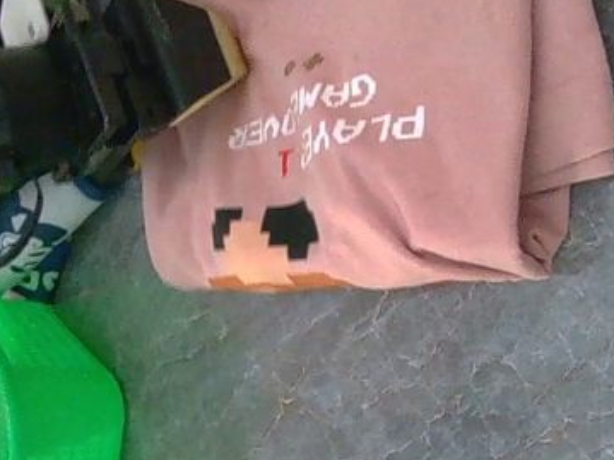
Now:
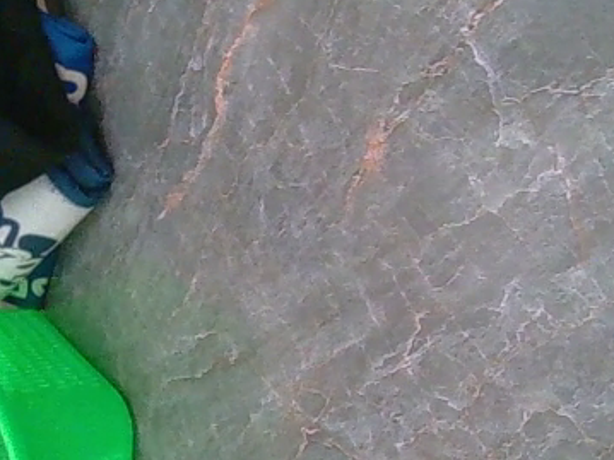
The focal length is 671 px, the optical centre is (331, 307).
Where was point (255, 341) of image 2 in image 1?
[243, 318]
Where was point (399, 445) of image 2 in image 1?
[364, 406]
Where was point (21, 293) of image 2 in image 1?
[32, 284]
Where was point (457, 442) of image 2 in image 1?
[415, 398]
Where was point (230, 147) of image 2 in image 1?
hidden
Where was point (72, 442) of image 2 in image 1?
[66, 416]
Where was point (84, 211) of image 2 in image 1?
[95, 204]
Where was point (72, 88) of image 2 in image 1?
hidden
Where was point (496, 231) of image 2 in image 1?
hidden
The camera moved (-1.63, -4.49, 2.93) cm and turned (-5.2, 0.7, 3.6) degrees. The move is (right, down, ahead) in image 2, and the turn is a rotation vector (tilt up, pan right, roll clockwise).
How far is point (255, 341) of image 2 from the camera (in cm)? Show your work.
Same point in image 1: (243, 318)
Lens distortion: small
Corrected for the turn = (243, 318) rotated by (5.2, -0.7, -3.6) degrees = (233, 263)
Parallax in y = 263 - 341 = -78 px
Pixels from centre = 263 - 307 = -44 px
Depth = (focal length * move down - pixels from centre * move ahead) / parallax = (671 * (-4.49) - (-44) * 2.93) / (-78) = (-3012.79 - (-128.92)) / (-78) = -2883.87 / (-78) = 37.0 cm
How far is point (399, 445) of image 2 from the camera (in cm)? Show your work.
Same point in image 1: (364, 406)
Lens distortion: small
Corrected for the turn = (364, 406) rotated by (5.2, -0.7, -3.6) degrees = (360, 342)
Parallax in y = 342 - 445 = -103 px
Pixels from centre = 342 - 307 = 35 px
Depth = (focal length * move down - pixels from centre * move ahead) / parallax = (671 * (-4.49) - 35 * 2.93) / (-103) = (-3012.79 - 102.55) / (-103) = -3115.34 / (-103) = 30.2 cm
